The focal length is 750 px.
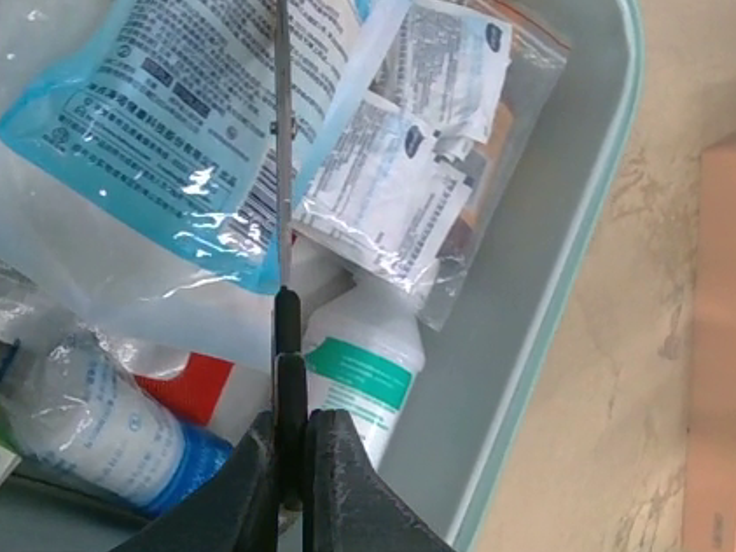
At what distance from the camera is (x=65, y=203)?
176 millimetres

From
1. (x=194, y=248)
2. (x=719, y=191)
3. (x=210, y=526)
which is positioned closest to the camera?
(x=210, y=526)

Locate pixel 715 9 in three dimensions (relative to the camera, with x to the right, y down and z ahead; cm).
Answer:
(23.4, -17.9, 51.5)

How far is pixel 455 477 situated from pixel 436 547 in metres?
0.180

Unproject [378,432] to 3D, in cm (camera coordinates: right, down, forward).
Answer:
(0.3, 5.4, 25.9)

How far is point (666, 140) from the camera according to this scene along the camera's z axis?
19.43 inches

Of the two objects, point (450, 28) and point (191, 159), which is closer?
point (191, 159)

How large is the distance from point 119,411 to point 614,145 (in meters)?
0.204

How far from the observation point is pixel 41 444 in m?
0.182

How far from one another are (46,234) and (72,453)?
5.6 centimetres

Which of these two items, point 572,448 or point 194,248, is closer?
point 194,248

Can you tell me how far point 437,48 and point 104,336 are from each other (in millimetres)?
153

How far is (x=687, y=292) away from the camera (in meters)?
0.546

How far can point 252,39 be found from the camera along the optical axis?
0.206 meters

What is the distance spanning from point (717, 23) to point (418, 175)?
1.206 feet

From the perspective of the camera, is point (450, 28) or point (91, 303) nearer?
point (91, 303)

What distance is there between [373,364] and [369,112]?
0.279ft

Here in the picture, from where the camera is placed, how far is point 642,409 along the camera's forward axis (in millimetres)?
522

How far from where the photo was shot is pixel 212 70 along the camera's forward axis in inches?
7.70

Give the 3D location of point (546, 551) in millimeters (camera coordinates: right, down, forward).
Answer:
(110, 170, 460)

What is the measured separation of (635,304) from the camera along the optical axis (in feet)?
1.623

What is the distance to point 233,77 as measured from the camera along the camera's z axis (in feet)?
0.661

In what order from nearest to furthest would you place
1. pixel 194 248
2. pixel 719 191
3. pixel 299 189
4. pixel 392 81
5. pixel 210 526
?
pixel 210 526
pixel 194 248
pixel 299 189
pixel 392 81
pixel 719 191
